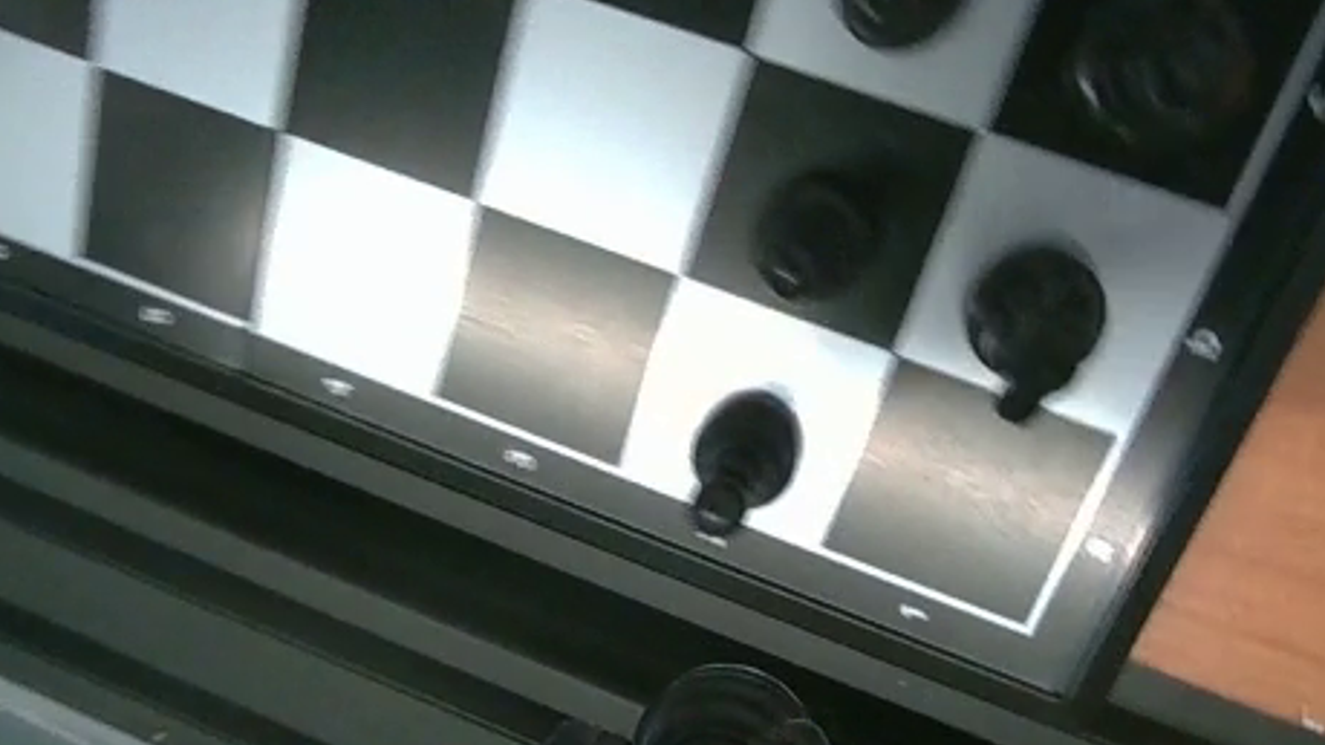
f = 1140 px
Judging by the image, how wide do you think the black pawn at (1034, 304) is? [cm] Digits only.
1.8
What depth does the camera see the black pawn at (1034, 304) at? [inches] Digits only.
5.6
